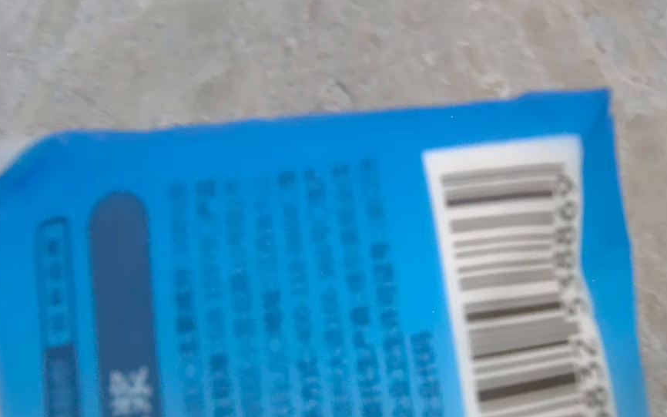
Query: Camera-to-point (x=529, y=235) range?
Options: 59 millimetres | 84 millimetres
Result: 59 millimetres
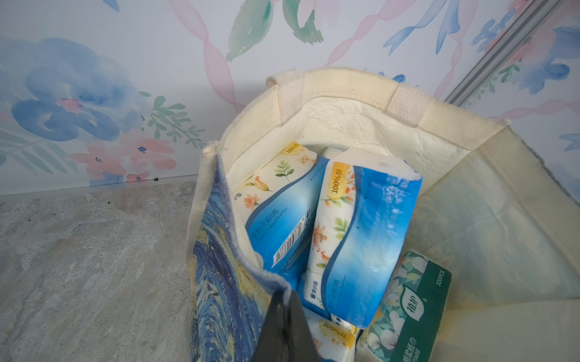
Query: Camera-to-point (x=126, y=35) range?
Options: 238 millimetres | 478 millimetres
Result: 238 millimetres
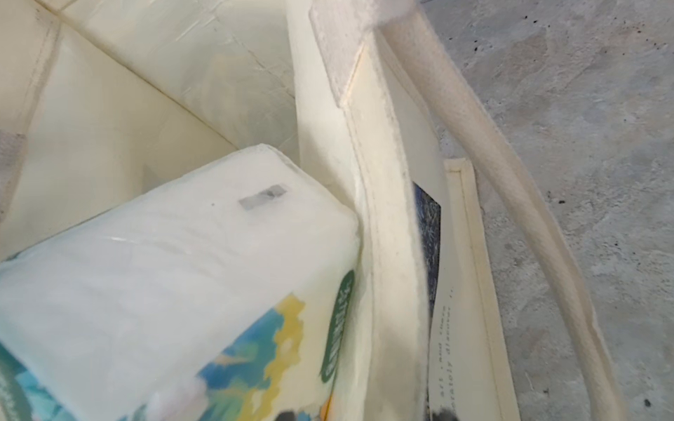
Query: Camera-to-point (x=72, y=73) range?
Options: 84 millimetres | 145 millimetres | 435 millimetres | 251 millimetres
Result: 251 millimetres
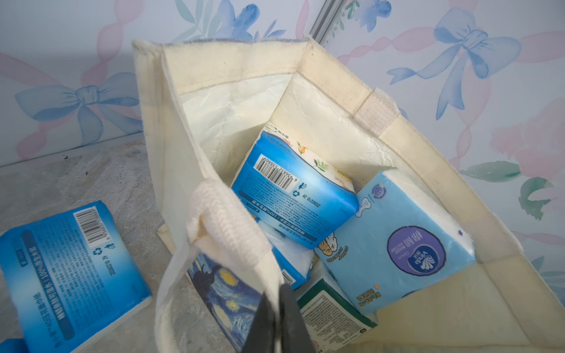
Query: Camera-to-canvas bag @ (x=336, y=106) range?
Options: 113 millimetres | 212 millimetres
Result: 212 millimetres
